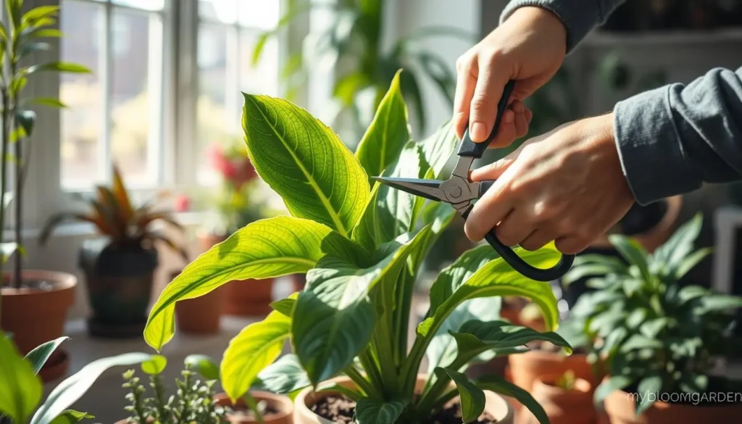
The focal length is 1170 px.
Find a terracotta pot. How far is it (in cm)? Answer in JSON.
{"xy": [547, 367], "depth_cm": 162.0}
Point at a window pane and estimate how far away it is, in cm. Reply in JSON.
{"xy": [134, 94], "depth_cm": 228.6}
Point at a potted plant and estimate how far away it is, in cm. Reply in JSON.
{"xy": [118, 259], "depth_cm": 181.2}
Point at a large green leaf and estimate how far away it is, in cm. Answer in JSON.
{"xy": [248, 264], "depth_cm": 121.9}
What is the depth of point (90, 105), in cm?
220.1
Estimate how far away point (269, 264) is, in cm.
123.9
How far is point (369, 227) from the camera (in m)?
1.301
